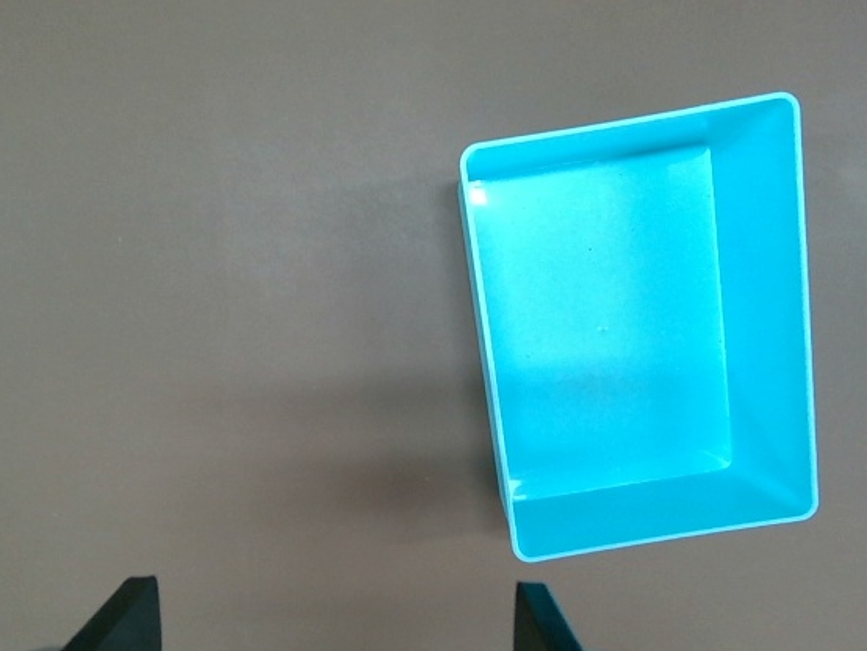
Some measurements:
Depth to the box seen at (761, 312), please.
0.490 meters.

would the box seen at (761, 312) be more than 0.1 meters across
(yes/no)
Yes.

